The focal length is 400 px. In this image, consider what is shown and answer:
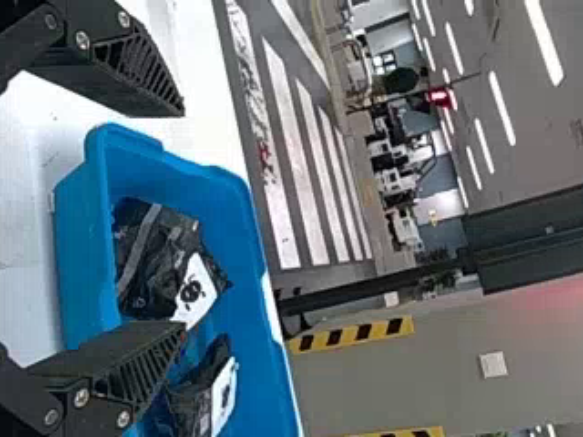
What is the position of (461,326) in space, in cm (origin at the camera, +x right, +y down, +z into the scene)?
(97.3, 61.9, 217.8)

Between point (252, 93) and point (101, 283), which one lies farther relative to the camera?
point (252, 93)

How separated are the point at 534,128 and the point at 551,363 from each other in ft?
13.008

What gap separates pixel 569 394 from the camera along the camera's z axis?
1953mm

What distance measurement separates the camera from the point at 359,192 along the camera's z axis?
6.959 metres

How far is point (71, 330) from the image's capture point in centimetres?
29.2

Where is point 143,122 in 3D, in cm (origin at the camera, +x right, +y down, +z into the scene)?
(-16.8, -11.0, 46.6)

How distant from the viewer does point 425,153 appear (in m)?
8.552

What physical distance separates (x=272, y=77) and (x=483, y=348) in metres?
2.819

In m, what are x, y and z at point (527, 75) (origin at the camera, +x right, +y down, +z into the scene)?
(2.922, -1.776, 4.630)

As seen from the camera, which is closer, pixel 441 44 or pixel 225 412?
pixel 225 412

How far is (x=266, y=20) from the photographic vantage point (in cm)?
406.4

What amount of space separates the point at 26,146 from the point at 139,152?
0.079m

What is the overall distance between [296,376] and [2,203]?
2.451 meters

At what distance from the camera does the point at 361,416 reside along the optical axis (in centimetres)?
233.3

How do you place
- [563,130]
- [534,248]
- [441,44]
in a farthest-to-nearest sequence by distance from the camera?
[441,44]
[563,130]
[534,248]

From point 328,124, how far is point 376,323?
3956 mm

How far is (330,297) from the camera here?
1717 mm

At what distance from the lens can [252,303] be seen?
0.470 m

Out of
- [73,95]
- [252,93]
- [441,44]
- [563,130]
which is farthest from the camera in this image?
[441,44]

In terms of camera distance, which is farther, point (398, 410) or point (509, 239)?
point (398, 410)

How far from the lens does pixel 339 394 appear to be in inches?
94.37

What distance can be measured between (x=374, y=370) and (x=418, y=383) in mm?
261
